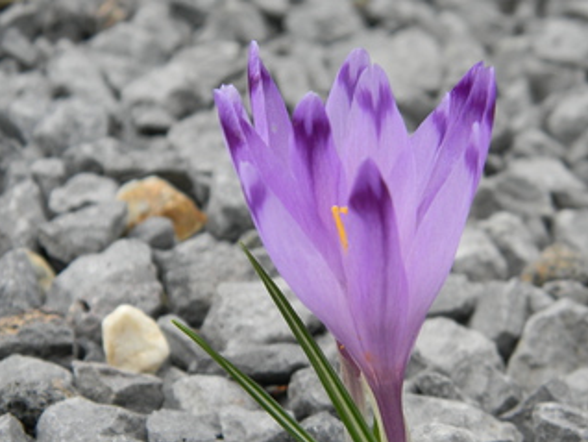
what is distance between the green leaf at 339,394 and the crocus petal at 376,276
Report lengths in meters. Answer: 0.034 meters.
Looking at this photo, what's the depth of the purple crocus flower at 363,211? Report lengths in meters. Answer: 0.269 meters.
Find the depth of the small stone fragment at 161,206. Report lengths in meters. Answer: 0.453 meters.
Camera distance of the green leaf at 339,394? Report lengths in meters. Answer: 0.300 meters.
